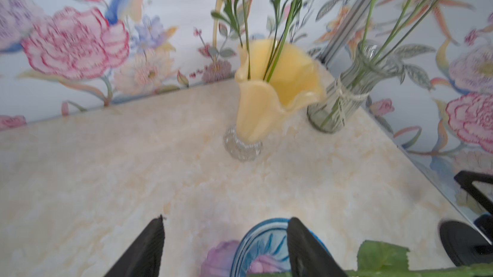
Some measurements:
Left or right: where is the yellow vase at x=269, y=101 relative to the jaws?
The answer is right.
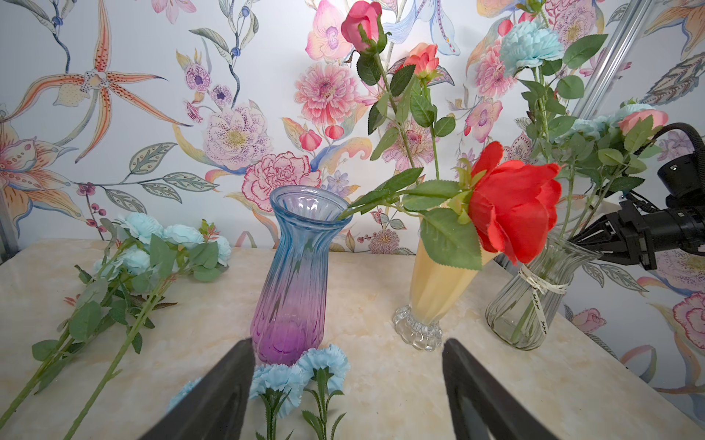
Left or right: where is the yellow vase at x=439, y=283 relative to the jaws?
The answer is right.
